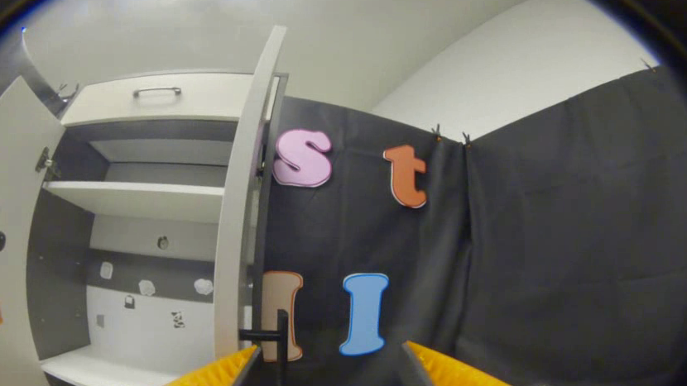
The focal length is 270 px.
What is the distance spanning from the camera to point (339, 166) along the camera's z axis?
2.763 ft

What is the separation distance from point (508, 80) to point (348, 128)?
29.49 inches

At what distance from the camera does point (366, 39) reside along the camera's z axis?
134.5 centimetres

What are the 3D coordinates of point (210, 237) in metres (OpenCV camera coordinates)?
(-0.337, 0.119, 0.606)

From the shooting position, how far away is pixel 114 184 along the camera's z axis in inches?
13.44

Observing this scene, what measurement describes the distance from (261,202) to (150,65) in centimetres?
176.8

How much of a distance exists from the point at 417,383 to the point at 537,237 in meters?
0.721

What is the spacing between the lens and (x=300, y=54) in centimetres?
145.6

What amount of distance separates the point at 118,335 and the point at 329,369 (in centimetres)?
63.4

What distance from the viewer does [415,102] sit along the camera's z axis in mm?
1484

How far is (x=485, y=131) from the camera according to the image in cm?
96.0

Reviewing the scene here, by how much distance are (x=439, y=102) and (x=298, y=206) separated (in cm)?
101.2

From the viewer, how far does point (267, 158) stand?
419mm

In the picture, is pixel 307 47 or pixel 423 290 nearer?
pixel 423 290

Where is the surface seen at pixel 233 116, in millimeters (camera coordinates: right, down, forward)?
(-189, -160, 425)

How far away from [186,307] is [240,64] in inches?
61.98

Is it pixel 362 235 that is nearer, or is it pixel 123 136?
pixel 123 136

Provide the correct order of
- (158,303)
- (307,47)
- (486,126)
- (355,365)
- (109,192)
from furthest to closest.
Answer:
1. (307,47)
2. (486,126)
3. (355,365)
4. (158,303)
5. (109,192)

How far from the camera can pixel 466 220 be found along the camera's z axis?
853mm

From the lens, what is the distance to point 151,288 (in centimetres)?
50.7

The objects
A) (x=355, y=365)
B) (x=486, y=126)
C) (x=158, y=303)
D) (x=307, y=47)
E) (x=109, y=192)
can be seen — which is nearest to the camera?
(x=109, y=192)

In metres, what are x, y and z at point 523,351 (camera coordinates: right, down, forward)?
(0.508, 0.450, 0.474)

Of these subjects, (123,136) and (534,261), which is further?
(534,261)
